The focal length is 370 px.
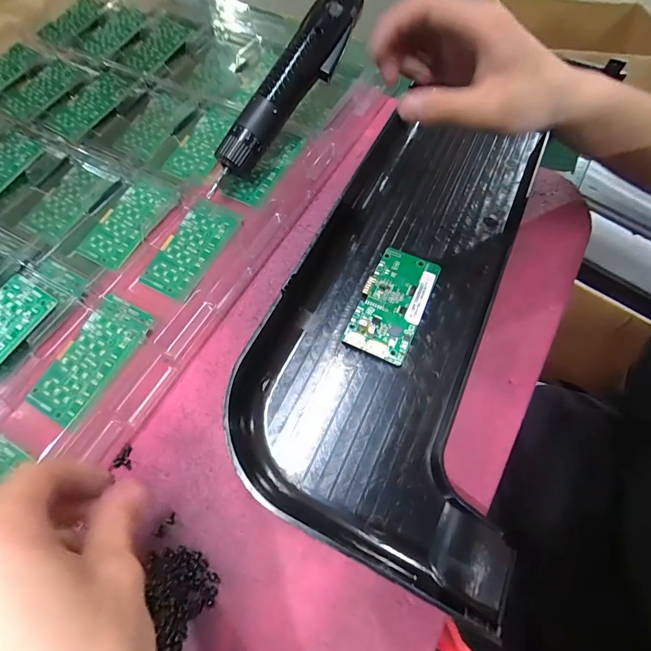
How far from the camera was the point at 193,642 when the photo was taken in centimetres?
21.0

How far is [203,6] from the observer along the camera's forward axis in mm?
466

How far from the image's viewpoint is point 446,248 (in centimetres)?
32.5

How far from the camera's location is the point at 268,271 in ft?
1.041

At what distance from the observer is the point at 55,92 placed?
0.398 meters

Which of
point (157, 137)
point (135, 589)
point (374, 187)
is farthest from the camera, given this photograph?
point (157, 137)

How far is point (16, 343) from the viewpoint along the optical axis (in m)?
0.267

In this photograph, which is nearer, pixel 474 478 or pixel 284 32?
pixel 474 478

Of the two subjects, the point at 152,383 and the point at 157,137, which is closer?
the point at 152,383

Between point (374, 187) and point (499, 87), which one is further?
point (374, 187)

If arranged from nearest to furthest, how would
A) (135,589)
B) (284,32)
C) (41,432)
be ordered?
(135,589)
(41,432)
(284,32)

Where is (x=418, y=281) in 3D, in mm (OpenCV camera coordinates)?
(75, -36, 302)

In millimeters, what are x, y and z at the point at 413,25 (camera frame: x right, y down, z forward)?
(54, -184, 226)

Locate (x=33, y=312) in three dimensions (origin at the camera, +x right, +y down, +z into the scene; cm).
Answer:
(-21.6, -1.0, 27.4)

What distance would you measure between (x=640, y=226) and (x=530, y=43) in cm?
70.2

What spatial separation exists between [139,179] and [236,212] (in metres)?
0.102

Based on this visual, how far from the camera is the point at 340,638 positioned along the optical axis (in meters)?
0.212

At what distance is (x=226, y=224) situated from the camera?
0.323 m

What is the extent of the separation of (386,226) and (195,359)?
197 mm

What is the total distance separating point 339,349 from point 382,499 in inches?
4.08

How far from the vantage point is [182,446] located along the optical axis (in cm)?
25.5

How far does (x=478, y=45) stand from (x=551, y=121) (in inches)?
2.98

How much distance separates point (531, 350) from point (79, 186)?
1.392 feet
